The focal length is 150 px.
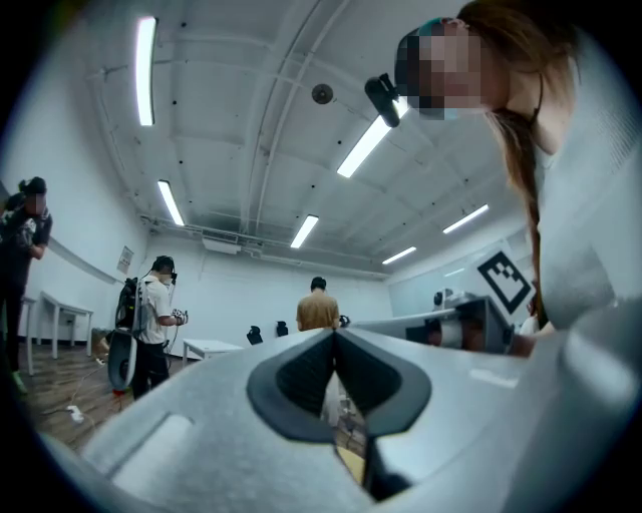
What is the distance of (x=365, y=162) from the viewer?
226.8cm

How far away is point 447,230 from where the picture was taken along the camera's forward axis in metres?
2.806

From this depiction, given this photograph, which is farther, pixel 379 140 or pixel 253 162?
pixel 253 162

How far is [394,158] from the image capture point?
2170mm

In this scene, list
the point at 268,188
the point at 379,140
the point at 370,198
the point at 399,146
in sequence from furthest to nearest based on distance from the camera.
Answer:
the point at 370,198
the point at 268,188
the point at 399,146
the point at 379,140

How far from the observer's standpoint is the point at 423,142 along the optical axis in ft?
6.041

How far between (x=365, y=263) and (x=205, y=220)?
472.3 centimetres

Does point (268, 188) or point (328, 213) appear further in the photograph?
point (328, 213)

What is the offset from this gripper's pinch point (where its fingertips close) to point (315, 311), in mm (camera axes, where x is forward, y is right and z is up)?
(1263, -89, -476)

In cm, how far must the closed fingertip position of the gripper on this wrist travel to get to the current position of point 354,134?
250.4

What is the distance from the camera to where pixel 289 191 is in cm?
272.5

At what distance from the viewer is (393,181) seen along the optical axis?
2625mm

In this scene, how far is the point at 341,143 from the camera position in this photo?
194.2 centimetres

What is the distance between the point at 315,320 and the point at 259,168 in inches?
92.19

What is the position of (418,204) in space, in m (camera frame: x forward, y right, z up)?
(3.165, 2.254, 1.201)

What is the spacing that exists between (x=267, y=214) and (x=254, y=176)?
1.062 metres

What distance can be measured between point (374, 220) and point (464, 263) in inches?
107.06

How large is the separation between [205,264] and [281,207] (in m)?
2.244

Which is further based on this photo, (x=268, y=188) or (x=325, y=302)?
(x=268, y=188)

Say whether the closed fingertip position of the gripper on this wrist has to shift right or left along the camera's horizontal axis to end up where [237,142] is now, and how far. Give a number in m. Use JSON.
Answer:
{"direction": "left", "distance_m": 1.216}

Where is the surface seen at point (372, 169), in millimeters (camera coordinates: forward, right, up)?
(2393, 855, 1509)

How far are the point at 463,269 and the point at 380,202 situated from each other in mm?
2868

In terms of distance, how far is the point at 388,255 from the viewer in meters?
5.128

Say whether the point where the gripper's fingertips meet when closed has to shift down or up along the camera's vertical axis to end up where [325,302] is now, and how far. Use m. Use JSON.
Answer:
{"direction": "down", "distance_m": 0.403}

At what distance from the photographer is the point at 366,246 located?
496.7 centimetres

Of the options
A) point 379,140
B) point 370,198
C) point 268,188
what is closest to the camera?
point 379,140

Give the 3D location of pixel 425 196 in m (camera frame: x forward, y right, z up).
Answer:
(2.924, 2.301, 1.323)
